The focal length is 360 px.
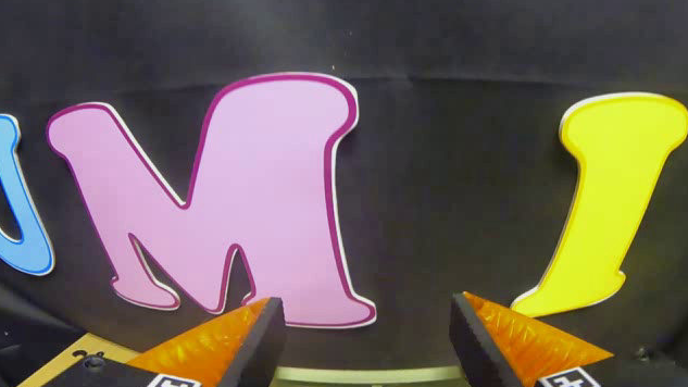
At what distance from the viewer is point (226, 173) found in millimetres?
282

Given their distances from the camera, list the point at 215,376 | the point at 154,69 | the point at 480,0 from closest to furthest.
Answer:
the point at 215,376 < the point at 480,0 < the point at 154,69

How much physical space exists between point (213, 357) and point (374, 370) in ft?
1.289

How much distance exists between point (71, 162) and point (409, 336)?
1.440ft

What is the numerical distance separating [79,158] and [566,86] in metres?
0.467

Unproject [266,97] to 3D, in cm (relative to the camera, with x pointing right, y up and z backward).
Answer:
(-5.9, 8.1, -25.1)

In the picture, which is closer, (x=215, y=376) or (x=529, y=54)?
(x=215, y=376)

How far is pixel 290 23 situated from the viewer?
0.226 m

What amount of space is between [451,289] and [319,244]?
14.2 cm

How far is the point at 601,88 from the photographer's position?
0.215 m

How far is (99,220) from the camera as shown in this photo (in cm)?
32.5

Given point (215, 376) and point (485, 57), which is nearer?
point (215, 376)

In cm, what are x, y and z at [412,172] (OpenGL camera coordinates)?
(5.3, 1.8, -26.9)

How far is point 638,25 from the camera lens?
0.603 feet

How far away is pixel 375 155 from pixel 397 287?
153mm

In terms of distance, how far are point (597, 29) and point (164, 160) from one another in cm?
39.3

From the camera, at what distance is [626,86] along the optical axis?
209 mm

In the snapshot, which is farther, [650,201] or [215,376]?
[650,201]

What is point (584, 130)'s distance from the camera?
0.753 ft

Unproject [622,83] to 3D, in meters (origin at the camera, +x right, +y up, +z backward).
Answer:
(0.234, 0.097, -0.209)

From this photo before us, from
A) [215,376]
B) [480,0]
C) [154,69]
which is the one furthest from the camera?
[154,69]

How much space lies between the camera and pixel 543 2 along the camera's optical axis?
0.194m

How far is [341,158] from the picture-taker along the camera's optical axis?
268 mm
